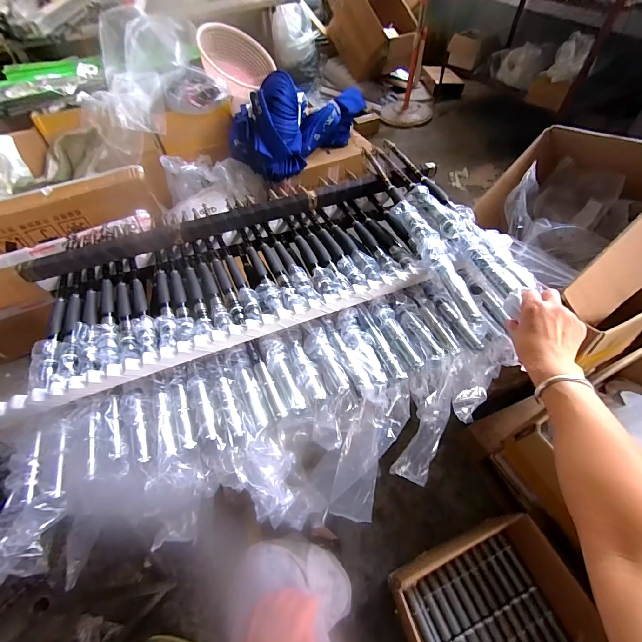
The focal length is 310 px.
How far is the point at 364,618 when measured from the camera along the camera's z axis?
80.4 cm

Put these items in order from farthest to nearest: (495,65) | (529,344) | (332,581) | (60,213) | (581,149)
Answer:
(495,65)
(60,213)
(581,149)
(332,581)
(529,344)

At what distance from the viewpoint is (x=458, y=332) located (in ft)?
1.81

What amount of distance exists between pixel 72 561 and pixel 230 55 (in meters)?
1.95

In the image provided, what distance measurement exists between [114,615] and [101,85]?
198.0 centimetres

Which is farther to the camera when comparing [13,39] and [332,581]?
[13,39]

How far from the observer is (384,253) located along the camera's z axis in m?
0.66

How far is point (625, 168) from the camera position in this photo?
0.64 meters

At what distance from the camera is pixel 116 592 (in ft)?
2.75

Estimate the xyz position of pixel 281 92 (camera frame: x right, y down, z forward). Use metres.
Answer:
(-0.166, -0.955, 1.315)

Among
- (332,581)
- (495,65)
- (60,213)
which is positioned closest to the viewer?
(332,581)

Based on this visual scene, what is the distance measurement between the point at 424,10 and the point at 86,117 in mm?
2185

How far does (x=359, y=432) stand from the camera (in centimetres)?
51.1

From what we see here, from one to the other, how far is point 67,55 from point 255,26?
3.172 feet

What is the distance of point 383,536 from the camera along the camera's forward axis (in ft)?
3.02

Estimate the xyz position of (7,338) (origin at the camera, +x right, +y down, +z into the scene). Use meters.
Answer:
(-1.186, 0.068, 1.192)

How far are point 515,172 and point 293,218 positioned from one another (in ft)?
1.77

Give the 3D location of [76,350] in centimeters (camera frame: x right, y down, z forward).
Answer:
(-43.6, 5.3, 56.1)

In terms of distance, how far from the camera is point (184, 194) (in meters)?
1.55

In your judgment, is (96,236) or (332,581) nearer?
(332,581)

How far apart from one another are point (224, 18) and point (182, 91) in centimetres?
65.8

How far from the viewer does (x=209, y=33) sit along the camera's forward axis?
1416 millimetres

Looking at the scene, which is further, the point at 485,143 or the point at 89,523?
the point at 485,143
